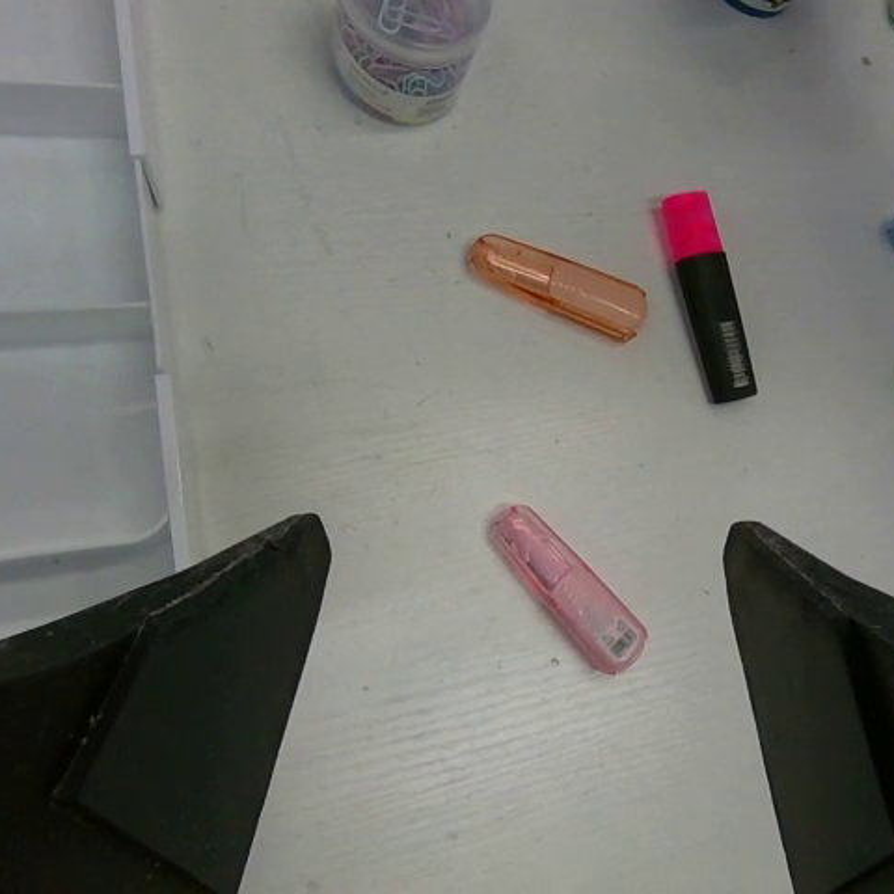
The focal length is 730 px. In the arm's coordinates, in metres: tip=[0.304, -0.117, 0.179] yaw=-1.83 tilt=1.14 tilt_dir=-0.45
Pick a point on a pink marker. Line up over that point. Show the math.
Pink marker: at (567, 585)
Where the gripper would land: (391, 575)
Error right in the picture ≈ 0.071 m
Error up in the picture ≈ -0.004 m
Picture right, in the arm's axes = (cos(yaw), sin(yaw)) = (cos(-1.83), sin(-1.83)) = (-0.256, -0.967)
Picture up, in the arm's axes = (-sin(yaw), cos(yaw)) = (0.967, -0.256)
Move = error right × picture right + error up × picture up = 0.071 × (-0.256, -0.967) + (-0.004) × (0.967, -0.256) = (-0.022, -0.068) m
Goal = tip + move = (0.304, -0.117) + (-0.022, -0.068) = (0.282, -0.185) m
Length of the move = √((-0.022)² + (-0.068)²) = 0.071 m
Lined up before moving (within 0.02 m)? 0.071 ≥ 0.02, so no
